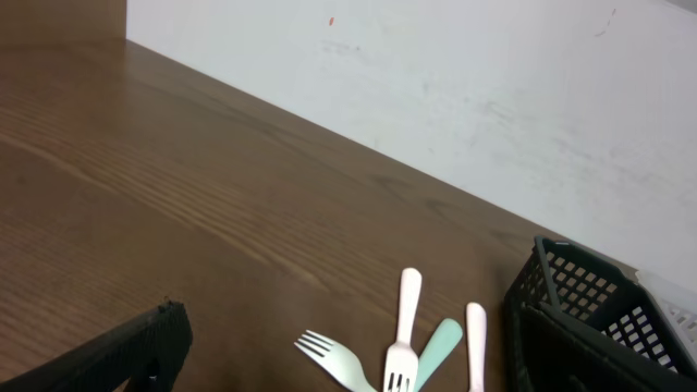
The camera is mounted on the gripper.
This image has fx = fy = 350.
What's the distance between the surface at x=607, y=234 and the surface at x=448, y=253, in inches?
13.0 in.
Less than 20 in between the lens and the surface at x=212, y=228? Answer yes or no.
Yes.
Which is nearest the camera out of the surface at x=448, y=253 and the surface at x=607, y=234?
The surface at x=448, y=253.
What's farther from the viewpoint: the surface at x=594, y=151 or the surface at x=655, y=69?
The surface at x=594, y=151.
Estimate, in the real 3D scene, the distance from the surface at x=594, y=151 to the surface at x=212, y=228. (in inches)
21.3 in.
